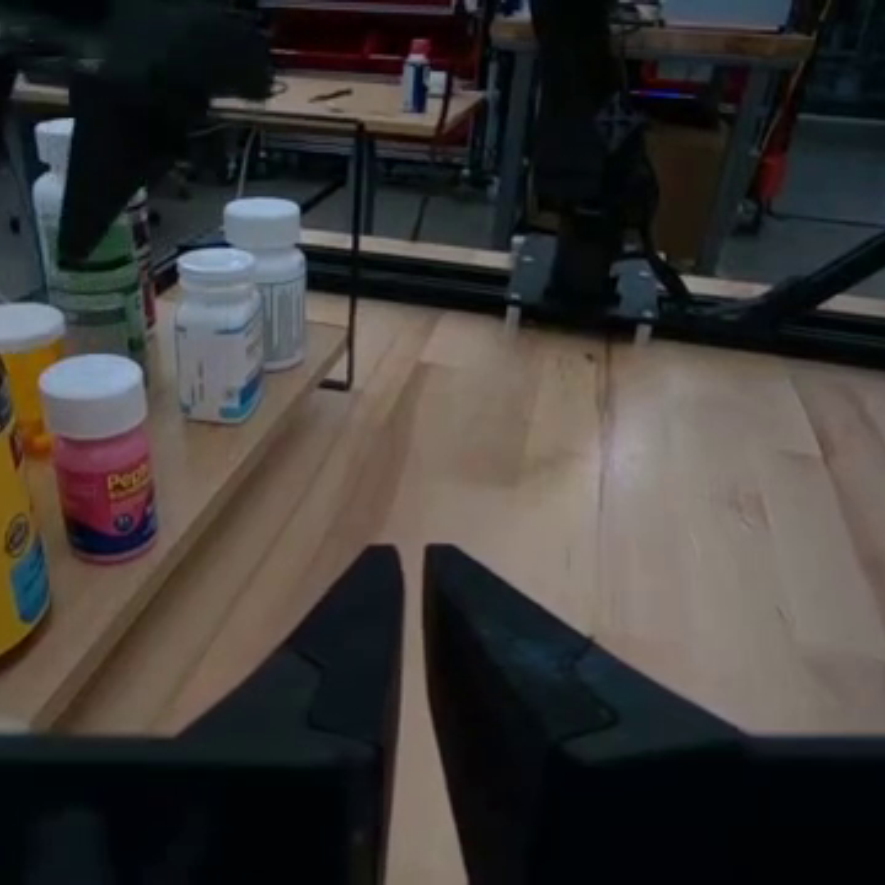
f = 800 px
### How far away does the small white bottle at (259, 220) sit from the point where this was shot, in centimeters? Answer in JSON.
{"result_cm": 43.9}

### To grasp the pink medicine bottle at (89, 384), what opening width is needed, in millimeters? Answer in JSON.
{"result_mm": 36}

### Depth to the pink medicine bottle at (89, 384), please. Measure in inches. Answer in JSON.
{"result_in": 11.5}

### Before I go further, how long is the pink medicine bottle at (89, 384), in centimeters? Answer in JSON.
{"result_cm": 8.3}

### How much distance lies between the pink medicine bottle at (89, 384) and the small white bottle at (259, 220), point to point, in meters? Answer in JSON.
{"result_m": 0.185}

